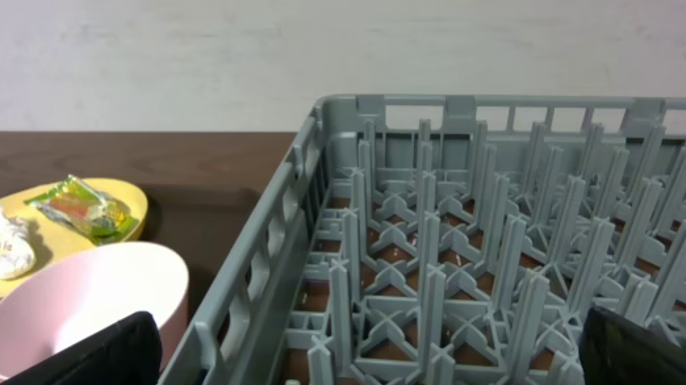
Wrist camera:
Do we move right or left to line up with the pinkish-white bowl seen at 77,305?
left

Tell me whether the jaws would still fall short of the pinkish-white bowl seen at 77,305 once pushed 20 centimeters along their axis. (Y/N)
N

